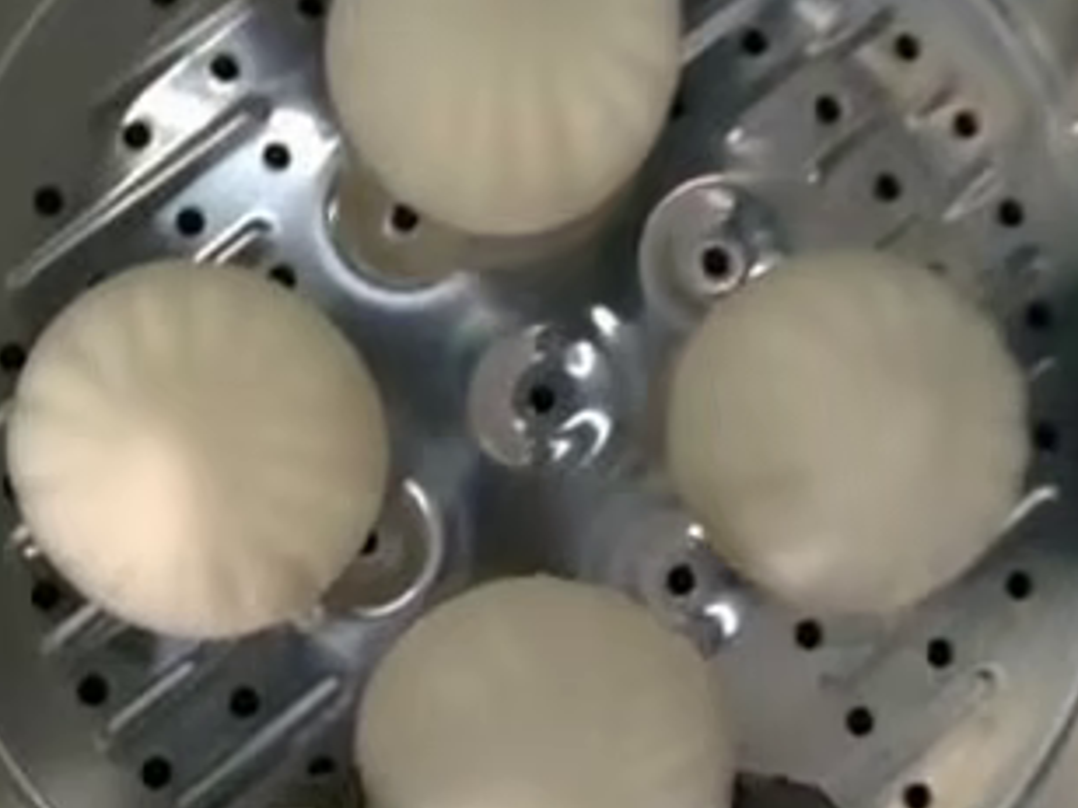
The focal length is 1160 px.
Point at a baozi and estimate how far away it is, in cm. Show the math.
Position in the image: (537, 736)
Edge pixels: (358, 739), (729, 739)
Span in pixels = 729 − 358 = 371 px
Actual span ≈ 7.3 cm
Depth = focal length × actual span ÷ span in pixels = 1160 × 7.3 ÷ 371 = 22.8 cm
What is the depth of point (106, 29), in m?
0.26
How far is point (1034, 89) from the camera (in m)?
0.26
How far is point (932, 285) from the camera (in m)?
0.23
